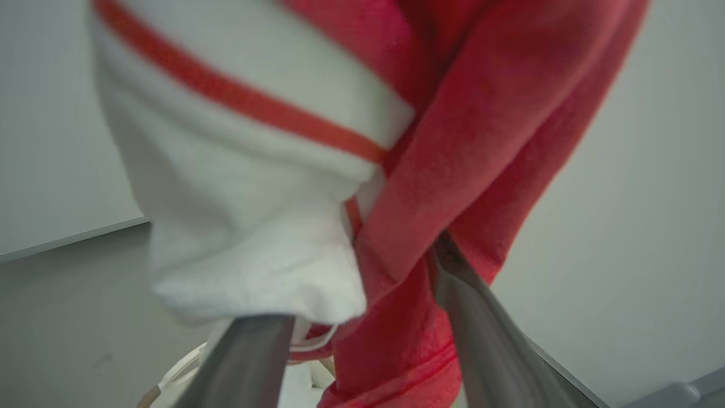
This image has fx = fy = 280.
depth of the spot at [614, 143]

45.7 cm.

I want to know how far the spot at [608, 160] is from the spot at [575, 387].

It's about 53.1 cm.

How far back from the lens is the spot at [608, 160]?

The depth is 47.1 cm.

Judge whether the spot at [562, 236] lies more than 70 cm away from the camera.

nope

